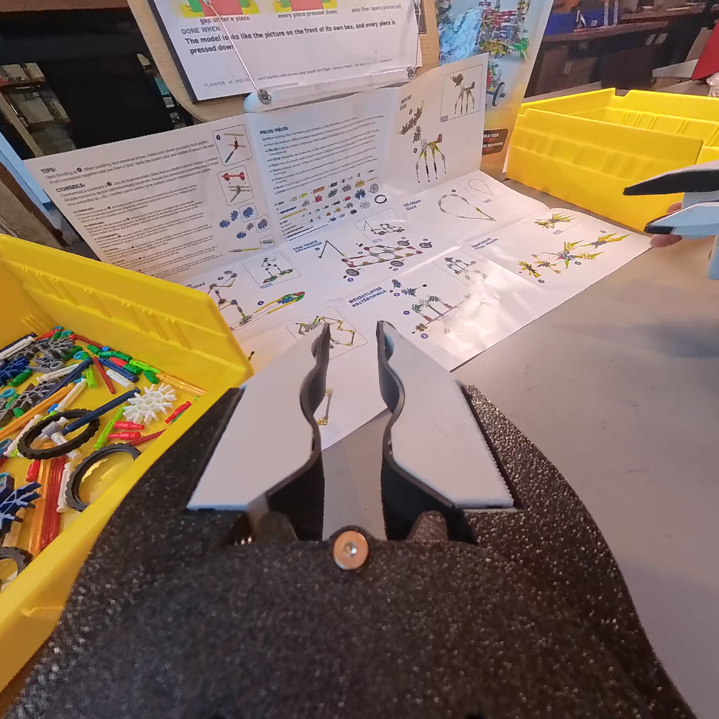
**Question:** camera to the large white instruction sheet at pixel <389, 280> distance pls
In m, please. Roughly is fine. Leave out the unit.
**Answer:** 0.35

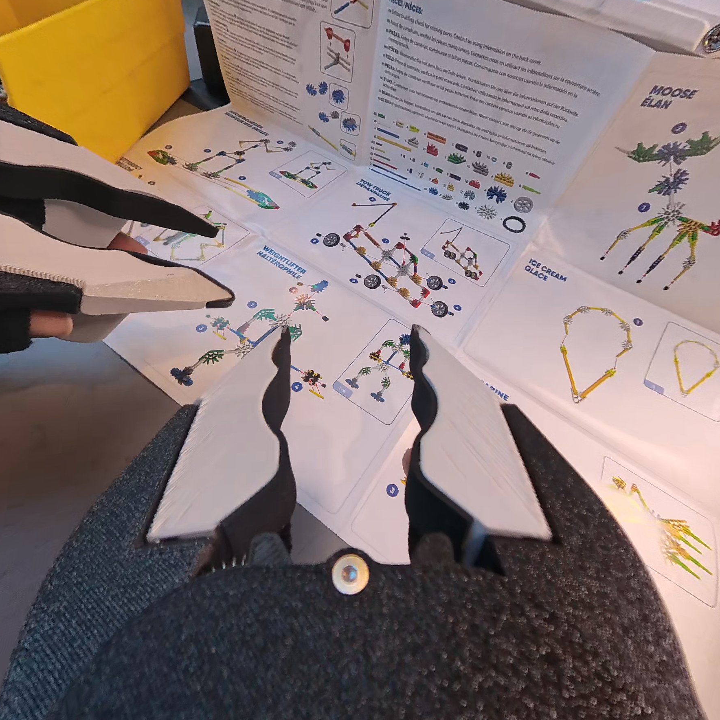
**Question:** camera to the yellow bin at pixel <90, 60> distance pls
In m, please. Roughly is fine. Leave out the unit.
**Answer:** 0.25

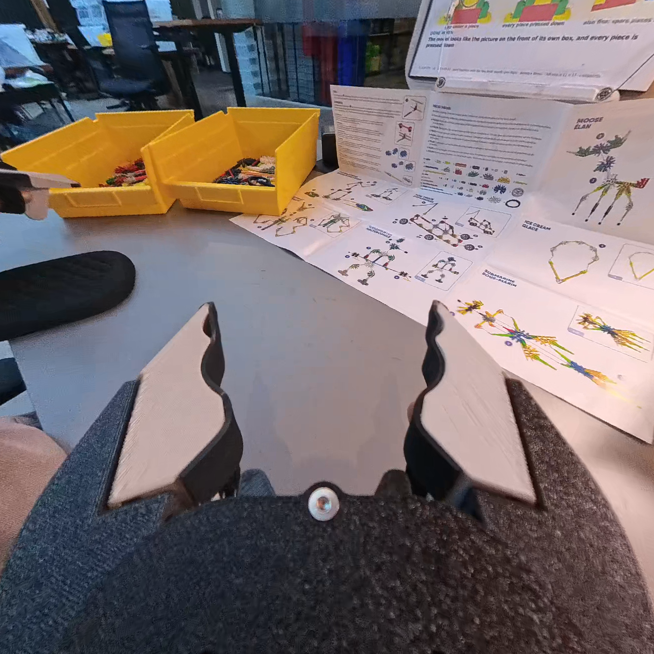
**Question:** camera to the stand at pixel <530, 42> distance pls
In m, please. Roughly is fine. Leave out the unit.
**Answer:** 0.33

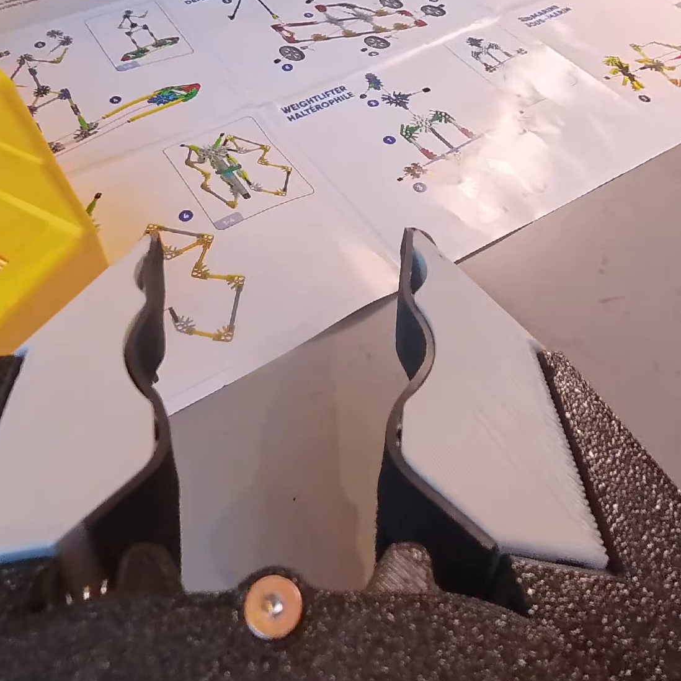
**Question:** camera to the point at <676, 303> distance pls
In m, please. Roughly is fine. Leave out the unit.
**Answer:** 0.23

